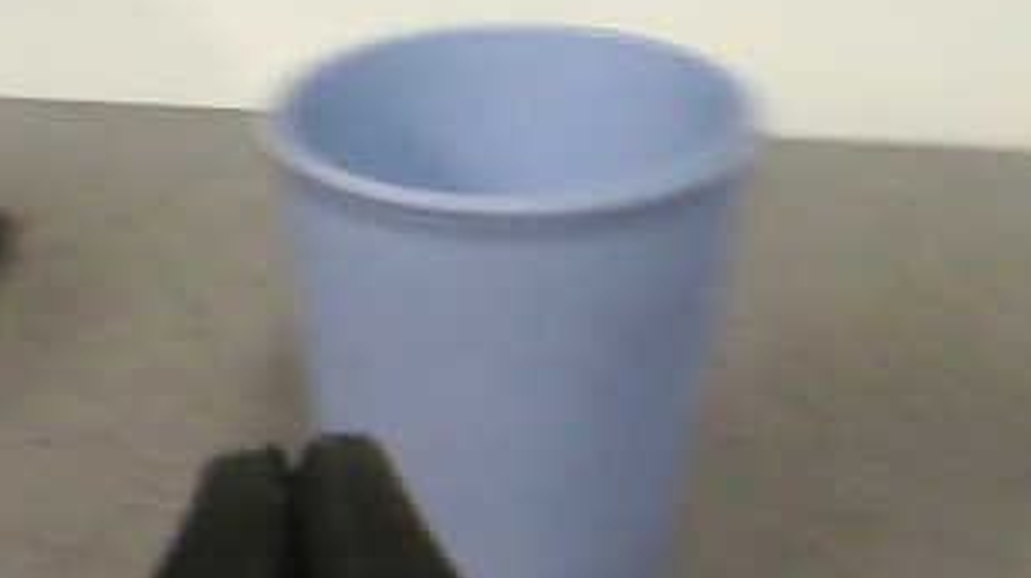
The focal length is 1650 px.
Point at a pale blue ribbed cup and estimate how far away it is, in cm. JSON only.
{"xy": [552, 143], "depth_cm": 32.0}
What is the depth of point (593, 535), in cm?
27.6
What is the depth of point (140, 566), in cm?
34.3
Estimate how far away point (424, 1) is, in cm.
55.5
